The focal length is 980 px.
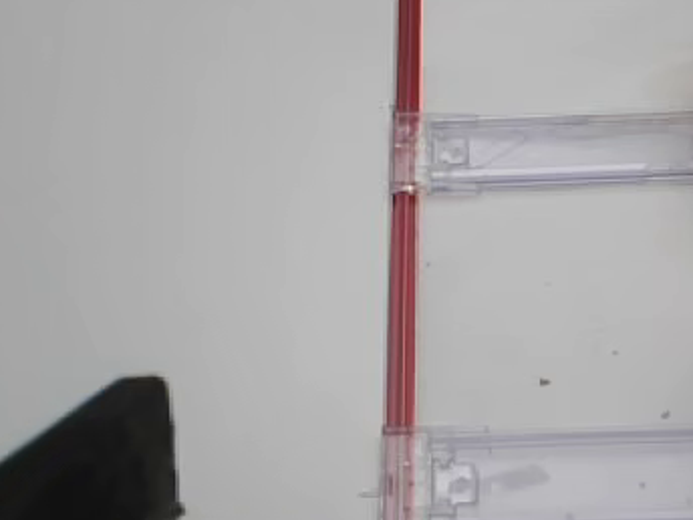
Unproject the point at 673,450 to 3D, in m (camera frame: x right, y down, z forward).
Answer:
(0.111, 0.065, 0.328)

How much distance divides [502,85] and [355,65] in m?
0.07

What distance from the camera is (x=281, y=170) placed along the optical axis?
41.2 centimetres

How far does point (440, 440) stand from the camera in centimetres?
34.3

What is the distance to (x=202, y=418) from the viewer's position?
0.36 meters

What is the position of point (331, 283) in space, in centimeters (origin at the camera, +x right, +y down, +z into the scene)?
(-0.6, 0.9, 38.1)

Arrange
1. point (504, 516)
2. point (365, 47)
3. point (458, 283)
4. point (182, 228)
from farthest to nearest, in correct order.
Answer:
point (365, 47) → point (182, 228) → point (458, 283) → point (504, 516)

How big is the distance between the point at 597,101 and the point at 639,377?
5.00 inches

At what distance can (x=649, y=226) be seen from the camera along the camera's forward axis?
37.4cm

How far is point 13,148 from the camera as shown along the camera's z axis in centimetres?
43.7

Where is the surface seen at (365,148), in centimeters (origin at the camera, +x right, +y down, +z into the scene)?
(0.8, -4.7, 41.2)

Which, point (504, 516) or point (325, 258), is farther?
point (325, 258)

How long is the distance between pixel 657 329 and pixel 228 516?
0.16m

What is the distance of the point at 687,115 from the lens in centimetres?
39.7

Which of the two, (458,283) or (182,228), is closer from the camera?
(458,283)

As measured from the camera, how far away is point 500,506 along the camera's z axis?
1.077ft

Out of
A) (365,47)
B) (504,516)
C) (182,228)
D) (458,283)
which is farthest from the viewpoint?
(365,47)

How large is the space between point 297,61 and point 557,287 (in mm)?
160

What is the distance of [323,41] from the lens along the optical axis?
0.45 meters

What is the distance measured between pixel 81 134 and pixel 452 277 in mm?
174

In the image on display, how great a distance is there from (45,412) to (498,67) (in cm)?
22.7

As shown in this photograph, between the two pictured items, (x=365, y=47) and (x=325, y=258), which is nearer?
(x=325, y=258)

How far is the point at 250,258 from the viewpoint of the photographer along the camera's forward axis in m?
0.39
